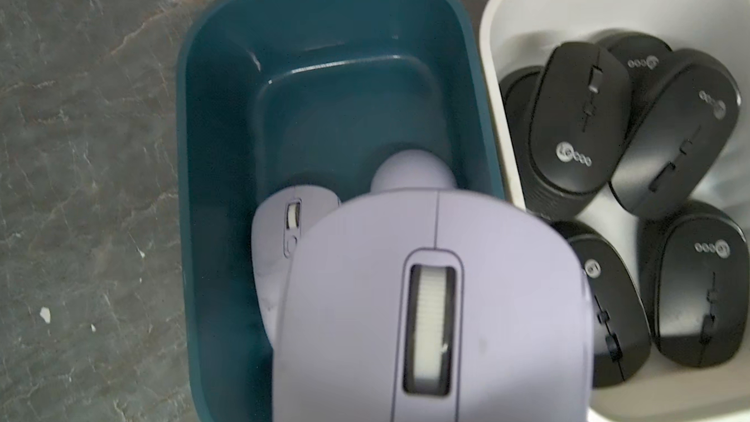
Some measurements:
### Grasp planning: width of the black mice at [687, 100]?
approximately 5.6 centimetres

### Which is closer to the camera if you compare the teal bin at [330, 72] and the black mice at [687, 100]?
the black mice

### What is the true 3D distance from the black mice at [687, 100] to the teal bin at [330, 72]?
approximately 22.4 centimetres

